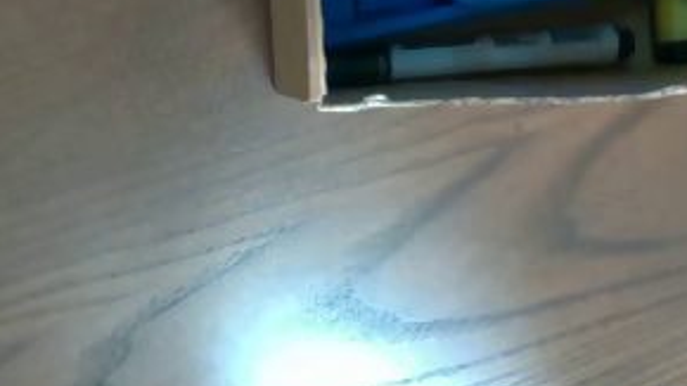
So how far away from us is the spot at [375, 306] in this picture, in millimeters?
That's 329 millimeters.
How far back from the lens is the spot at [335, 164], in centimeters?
Close to 31.6 centimeters.
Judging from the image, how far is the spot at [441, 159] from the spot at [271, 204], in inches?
Somewhere around 2.9 inches.
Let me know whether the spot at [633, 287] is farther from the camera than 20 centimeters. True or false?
true
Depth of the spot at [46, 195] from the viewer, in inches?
About 11.7 inches from the camera.
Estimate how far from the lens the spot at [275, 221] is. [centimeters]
Roughly 31.5 centimeters.
